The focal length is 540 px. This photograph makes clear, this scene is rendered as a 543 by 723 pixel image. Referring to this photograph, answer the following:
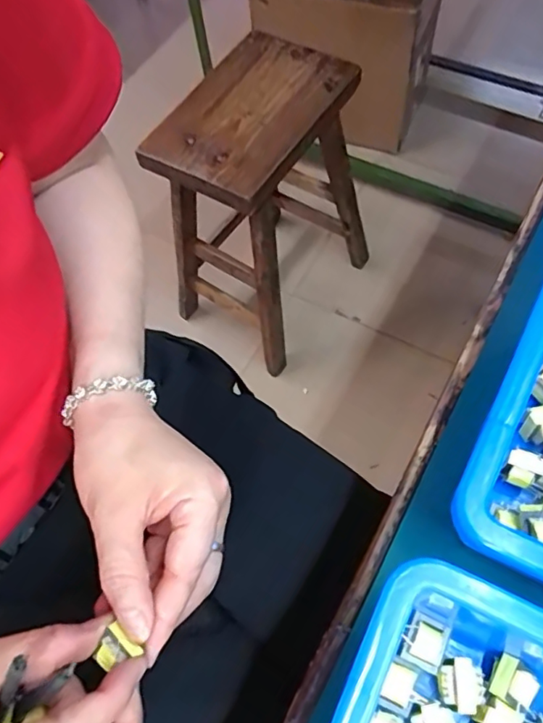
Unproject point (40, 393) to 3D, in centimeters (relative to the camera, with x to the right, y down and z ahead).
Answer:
(-11.1, 1.6, 26.3)

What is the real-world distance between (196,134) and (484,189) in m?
0.910

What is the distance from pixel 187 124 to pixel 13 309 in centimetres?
64.4

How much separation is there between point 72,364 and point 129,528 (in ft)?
0.302

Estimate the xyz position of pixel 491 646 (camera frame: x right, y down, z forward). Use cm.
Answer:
(9.1, 11.8, 21.2)

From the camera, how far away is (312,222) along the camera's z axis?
46.67 inches

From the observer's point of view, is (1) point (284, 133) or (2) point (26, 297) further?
(1) point (284, 133)

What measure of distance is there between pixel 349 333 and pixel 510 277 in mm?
820

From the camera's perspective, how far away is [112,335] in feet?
0.978

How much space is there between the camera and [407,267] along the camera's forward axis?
117.9cm

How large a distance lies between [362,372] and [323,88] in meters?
0.520

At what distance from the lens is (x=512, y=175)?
52.31 inches

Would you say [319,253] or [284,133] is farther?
[319,253]

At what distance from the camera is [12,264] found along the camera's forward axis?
0.794 feet

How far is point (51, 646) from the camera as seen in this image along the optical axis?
22.9cm

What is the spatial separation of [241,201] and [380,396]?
0.500 meters

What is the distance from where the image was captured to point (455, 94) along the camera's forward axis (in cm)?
145.6

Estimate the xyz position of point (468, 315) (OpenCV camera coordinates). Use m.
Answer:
(0.419, -0.096, 1.133)

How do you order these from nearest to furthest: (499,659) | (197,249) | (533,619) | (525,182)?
1. (533,619)
2. (499,659)
3. (197,249)
4. (525,182)

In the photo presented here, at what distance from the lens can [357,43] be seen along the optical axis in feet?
3.828

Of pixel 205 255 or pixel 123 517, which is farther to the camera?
pixel 205 255

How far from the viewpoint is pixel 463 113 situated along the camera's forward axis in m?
1.449

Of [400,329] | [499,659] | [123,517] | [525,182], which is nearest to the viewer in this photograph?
[499,659]
